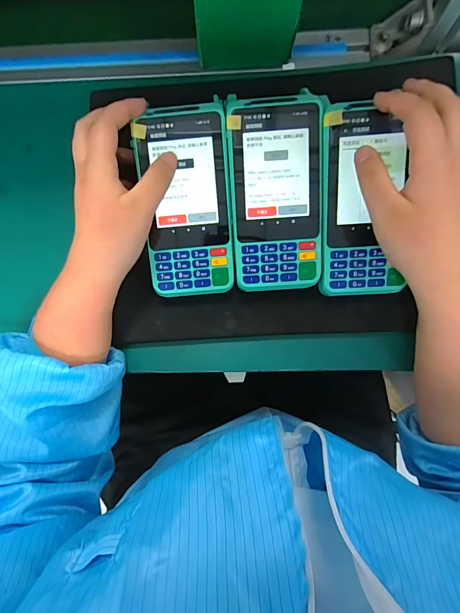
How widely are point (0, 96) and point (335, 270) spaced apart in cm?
36.8

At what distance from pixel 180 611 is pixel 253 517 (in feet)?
0.195

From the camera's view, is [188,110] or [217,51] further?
[217,51]

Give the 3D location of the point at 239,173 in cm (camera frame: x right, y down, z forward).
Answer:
(0.7, -10.7, 28.9)

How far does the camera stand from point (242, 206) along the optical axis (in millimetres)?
292

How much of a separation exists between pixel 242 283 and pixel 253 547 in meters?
0.194

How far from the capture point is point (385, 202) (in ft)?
0.822

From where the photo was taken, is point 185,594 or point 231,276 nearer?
point 185,594

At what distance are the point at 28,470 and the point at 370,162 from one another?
339 mm

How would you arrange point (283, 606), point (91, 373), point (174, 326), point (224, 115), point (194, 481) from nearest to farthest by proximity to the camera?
point (283, 606), point (194, 481), point (91, 373), point (224, 115), point (174, 326)

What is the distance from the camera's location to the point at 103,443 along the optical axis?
10.91 inches

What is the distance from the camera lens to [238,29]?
329 mm

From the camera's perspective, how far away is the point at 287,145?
0.288 metres

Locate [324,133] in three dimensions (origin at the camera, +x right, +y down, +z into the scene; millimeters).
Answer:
(73, -134, 285)

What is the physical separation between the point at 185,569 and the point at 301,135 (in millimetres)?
306

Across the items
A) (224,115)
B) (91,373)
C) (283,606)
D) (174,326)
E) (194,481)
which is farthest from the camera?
(174,326)

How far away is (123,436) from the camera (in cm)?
45.2

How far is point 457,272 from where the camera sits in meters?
0.252

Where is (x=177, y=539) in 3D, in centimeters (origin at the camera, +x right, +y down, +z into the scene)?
(-2.9, 12.8, 17.7)

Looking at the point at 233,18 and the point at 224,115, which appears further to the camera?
the point at 233,18

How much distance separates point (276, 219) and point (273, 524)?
0.224 metres

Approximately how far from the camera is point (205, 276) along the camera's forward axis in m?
0.301

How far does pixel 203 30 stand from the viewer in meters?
0.327
